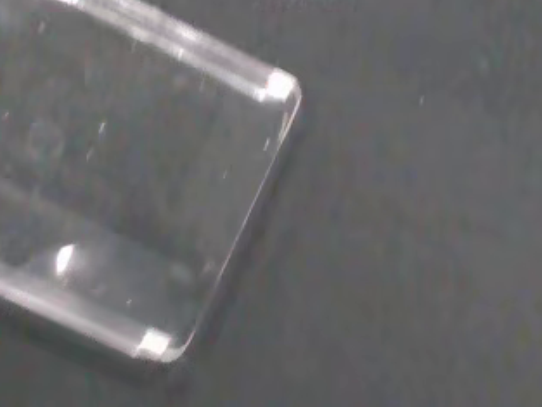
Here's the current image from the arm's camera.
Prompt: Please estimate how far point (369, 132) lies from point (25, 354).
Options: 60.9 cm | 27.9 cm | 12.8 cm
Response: 12.8 cm

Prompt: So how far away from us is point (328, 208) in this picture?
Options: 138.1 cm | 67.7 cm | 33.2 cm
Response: 33.2 cm

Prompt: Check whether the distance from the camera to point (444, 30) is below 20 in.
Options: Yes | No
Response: Yes

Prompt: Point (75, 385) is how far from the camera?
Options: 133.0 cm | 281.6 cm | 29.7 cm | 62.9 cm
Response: 29.7 cm

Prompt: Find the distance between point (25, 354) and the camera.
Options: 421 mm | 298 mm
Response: 298 mm

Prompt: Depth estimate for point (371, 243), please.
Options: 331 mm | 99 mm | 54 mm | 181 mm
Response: 331 mm

